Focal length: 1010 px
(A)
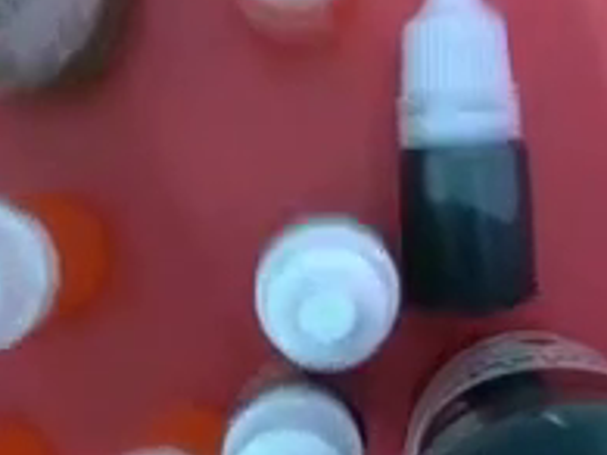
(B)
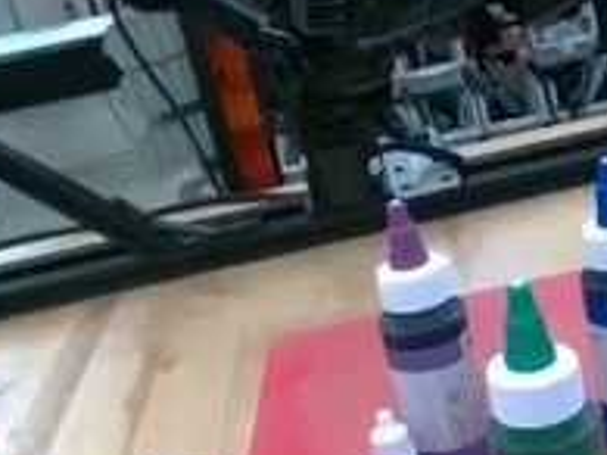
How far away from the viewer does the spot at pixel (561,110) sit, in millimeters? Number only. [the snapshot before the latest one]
152

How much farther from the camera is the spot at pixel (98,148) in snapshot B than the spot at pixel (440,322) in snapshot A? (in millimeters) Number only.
4192

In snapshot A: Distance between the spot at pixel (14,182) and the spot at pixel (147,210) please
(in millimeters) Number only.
19

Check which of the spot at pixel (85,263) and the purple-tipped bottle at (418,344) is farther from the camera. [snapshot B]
spot at pixel (85,263)

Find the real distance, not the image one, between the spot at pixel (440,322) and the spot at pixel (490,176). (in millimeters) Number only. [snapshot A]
24

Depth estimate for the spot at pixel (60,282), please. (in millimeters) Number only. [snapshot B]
759

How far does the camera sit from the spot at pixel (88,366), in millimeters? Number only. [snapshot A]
157

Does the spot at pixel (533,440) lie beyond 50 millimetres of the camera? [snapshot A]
Yes.

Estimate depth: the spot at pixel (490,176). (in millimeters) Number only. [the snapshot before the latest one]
138

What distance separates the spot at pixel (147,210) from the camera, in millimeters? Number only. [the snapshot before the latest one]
156

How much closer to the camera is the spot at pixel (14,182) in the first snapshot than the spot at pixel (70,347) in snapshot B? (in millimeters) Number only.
516

